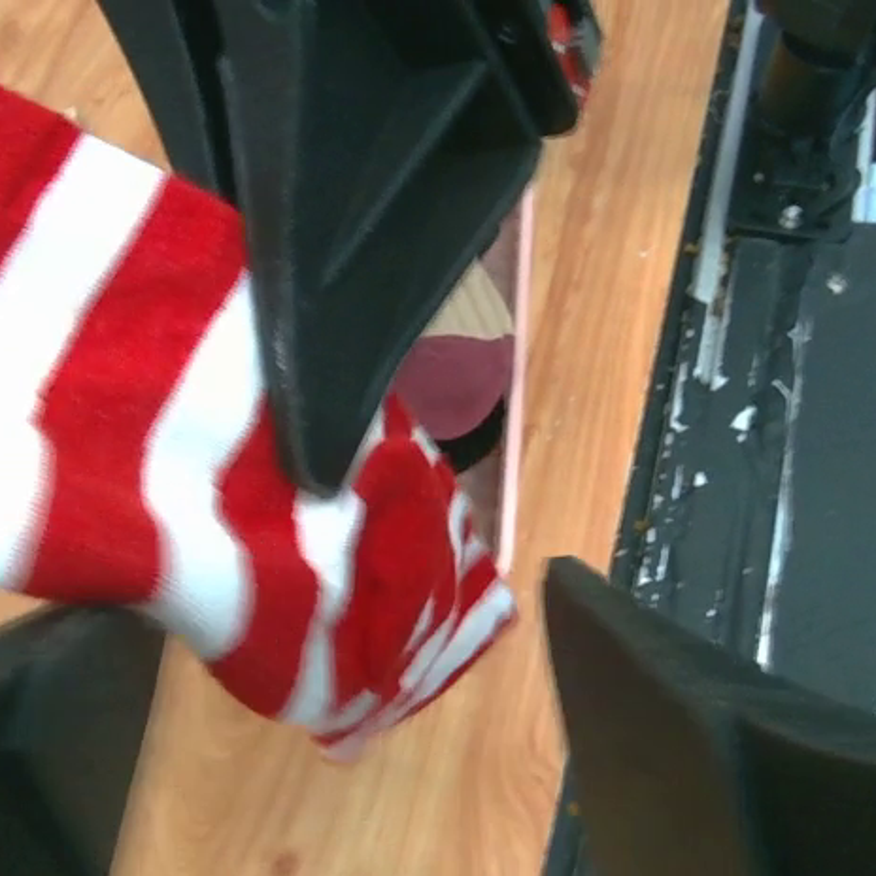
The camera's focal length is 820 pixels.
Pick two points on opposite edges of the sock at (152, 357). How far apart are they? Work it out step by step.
True size: about 6.4 cm
Edges: (65, 599), (211, 197)
Apparent size = sqrt((211 - 65)^2 + (599 - 197)^2) = 428 px
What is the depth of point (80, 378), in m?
0.115
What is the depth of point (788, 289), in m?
0.478
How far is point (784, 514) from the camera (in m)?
0.422
